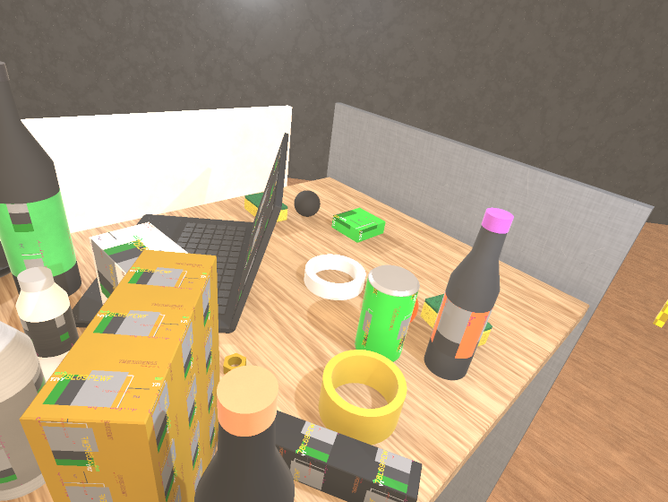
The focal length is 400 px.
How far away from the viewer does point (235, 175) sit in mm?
1165

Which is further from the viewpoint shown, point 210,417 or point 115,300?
point 210,417

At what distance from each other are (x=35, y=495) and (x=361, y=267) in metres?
0.497

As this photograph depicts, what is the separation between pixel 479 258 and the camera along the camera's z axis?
45.8 centimetres

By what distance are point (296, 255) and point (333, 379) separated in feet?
1.049

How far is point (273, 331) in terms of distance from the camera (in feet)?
1.881

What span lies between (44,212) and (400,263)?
56.4 cm

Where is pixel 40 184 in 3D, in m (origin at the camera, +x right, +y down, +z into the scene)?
(-0.358, -0.082, 0.500)

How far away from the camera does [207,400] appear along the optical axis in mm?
346

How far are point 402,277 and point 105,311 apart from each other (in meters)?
0.341

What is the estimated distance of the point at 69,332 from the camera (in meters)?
0.475

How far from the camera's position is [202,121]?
1.026 metres

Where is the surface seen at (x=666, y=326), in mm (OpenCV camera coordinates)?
(1813, 412, 2167)

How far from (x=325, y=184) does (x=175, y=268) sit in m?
0.808

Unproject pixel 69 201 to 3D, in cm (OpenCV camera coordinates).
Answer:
(-57.9, -10.9, 89.5)

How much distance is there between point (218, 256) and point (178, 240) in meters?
0.088

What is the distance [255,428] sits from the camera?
0.645 feet

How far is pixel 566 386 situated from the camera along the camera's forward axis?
1.692 m

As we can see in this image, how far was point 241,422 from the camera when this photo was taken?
0.631 ft
